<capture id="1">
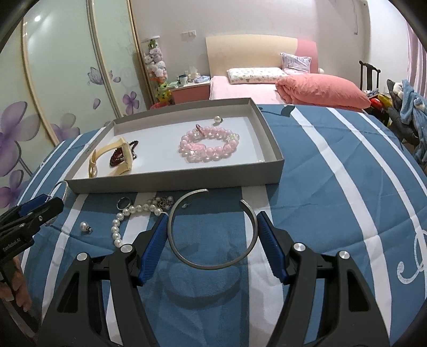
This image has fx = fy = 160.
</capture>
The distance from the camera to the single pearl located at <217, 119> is 29.6cm.
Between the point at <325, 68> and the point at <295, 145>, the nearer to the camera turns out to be the point at <295, 145>.
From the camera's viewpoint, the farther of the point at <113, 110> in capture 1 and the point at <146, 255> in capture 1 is the point at <113, 110> in capture 1.
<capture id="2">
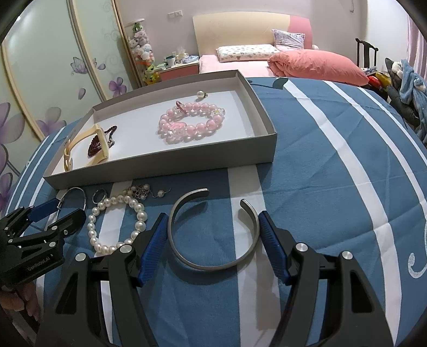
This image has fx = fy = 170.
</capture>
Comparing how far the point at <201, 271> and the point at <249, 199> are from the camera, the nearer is the point at <201, 271>.
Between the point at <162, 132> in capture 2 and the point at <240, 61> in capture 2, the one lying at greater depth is the point at <240, 61> in capture 2.
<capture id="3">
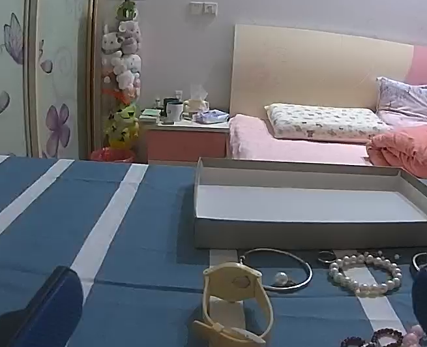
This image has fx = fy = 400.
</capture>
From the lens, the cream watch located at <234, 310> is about 31.2cm away.
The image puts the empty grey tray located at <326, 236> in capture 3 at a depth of 40.2cm.
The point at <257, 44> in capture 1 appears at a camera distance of 150.1cm.
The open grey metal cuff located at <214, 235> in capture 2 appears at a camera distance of 12.1cm.
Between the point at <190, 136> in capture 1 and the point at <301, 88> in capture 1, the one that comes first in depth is the point at <190, 136> in capture 1.
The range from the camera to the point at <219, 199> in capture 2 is 14.0cm.
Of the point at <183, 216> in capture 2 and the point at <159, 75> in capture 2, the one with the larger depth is the point at <159, 75> in capture 2.
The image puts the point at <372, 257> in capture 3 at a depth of 38.3cm.
